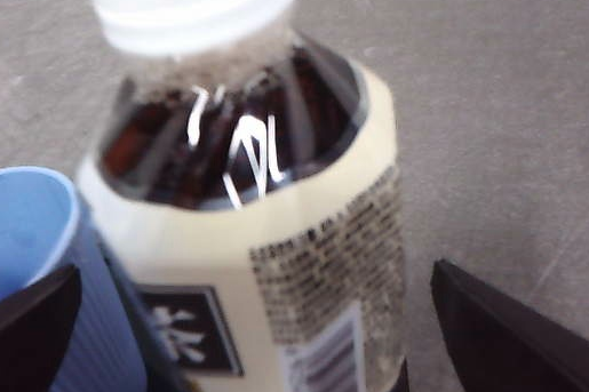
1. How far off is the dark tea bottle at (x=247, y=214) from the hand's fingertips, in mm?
about 46mm
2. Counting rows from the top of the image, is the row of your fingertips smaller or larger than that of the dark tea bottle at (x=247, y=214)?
larger
